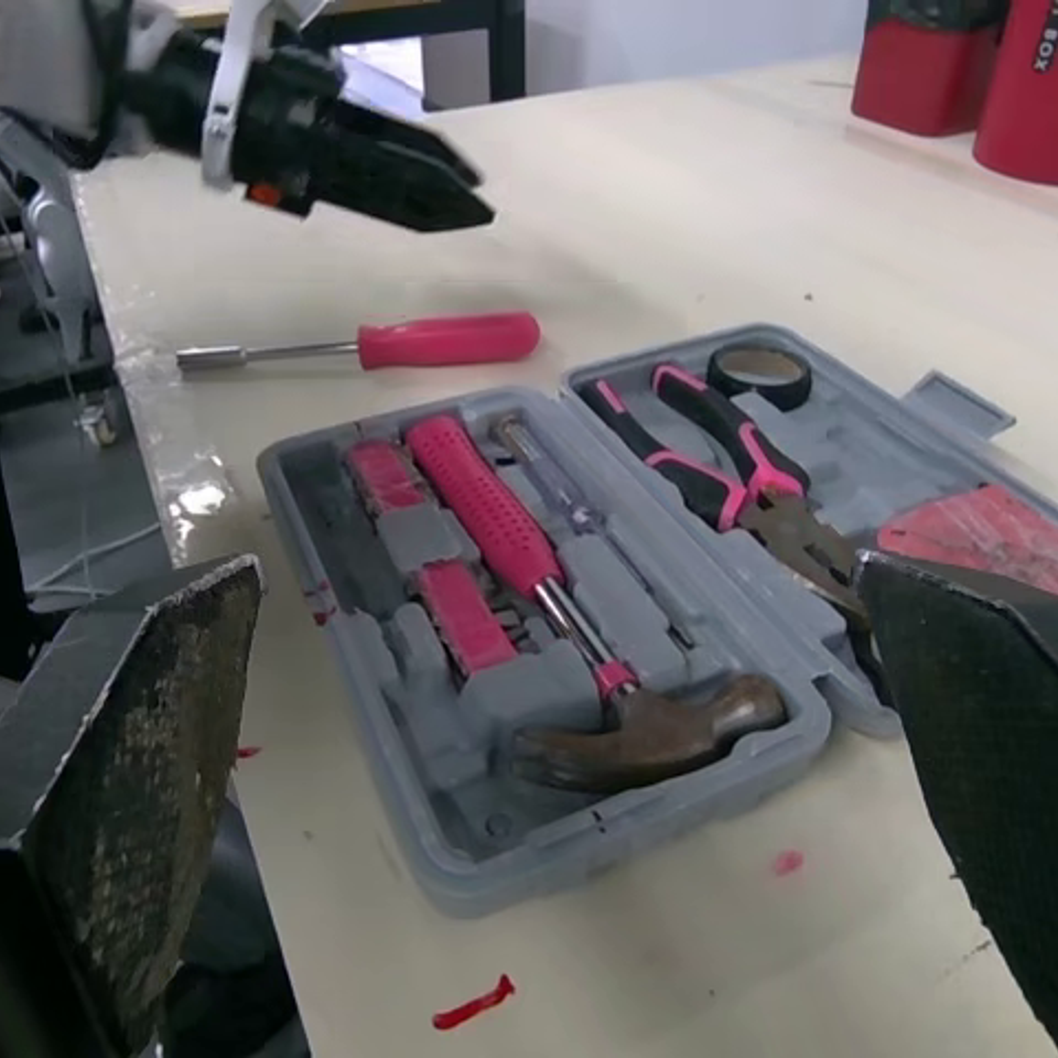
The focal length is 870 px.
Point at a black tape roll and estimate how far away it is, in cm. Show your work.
Location: (772, 373)
Edges: (709, 358), (809, 387)
Size in pixels = sqrt((809 - 709)**2 + (387 - 358)**2) = 104 px
True size ~ 4.3 cm
Distance from the camera = focal length * true size / size in pixels = 870 * 4.3 / 104 = 36.0 cm
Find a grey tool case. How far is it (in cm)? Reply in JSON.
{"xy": [693, 605], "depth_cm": 26.5}
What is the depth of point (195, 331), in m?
0.454
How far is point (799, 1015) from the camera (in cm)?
19.5
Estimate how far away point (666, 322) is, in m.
0.447
